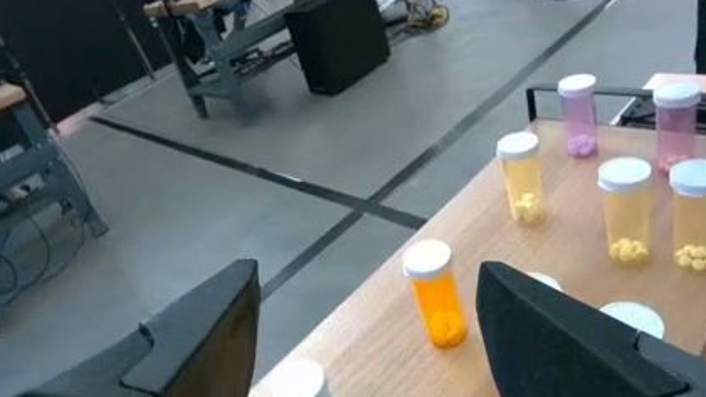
I need to move sideways to line up with the white cap near (x=698, y=174), and the move is 18.0 centimetres right.
Projected onto the approach axis, the distance from the fingertips to the white cap near (x=698, y=174) comes to 16.9 centimetres.
